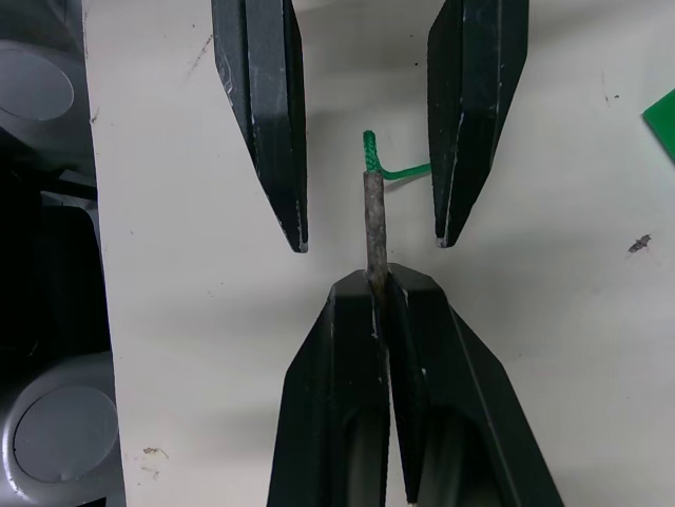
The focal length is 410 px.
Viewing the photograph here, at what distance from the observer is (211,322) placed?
0.130 meters

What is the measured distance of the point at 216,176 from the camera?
139 millimetres

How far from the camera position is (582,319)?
119 mm

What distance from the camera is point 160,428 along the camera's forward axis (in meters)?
0.125

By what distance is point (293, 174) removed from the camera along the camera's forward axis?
0.085 m

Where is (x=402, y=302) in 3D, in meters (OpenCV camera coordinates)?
(0.012, 0.010, 0.080)

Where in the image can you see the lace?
(370, 153)

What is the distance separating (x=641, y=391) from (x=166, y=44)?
19.0 centimetres

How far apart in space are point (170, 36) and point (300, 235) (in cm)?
10.9

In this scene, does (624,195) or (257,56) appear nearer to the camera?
(257,56)

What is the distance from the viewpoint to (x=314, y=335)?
0.253 ft

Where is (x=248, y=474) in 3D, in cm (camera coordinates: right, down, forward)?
(-2.6, 6.6, 12.0)

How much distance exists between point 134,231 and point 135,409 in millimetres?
57

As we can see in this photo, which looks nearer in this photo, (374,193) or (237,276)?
(374,193)

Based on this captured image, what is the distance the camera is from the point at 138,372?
0.129 metres

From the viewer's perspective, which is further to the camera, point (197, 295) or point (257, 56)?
point (197, 295)

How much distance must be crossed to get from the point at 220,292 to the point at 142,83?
0.270ft

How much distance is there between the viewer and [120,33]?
152 millimetres
